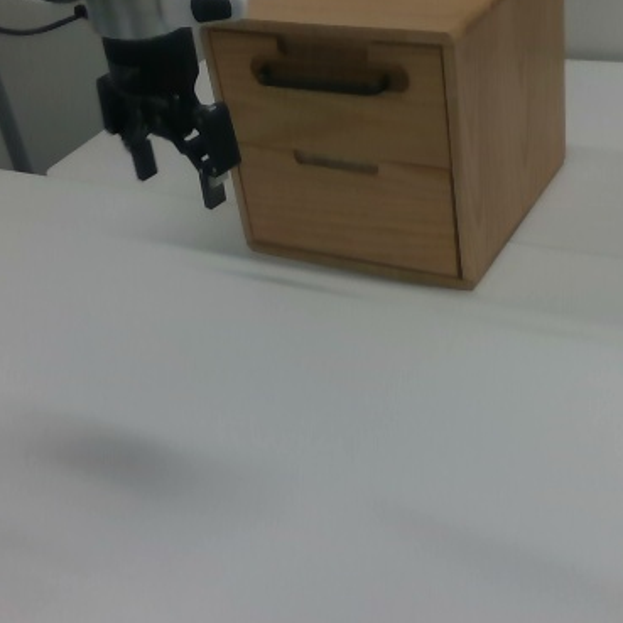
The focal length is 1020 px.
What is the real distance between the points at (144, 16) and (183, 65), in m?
0.060
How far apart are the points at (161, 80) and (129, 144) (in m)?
0.117
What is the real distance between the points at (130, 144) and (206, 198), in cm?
9.7
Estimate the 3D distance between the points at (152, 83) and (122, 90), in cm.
3.1
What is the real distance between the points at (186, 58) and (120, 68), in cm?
5.5
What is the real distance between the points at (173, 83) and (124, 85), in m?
0.042
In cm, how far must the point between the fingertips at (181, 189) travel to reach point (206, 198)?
5.1
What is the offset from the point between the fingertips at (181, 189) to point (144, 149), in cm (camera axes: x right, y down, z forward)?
-3.6, -3.9, 0.6
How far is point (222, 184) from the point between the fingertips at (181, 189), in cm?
6.0
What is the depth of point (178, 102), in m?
0.874
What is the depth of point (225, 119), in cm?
87.5
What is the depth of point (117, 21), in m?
0.815
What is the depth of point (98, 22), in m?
0.827
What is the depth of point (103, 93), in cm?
93.5
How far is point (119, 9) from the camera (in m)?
0.809
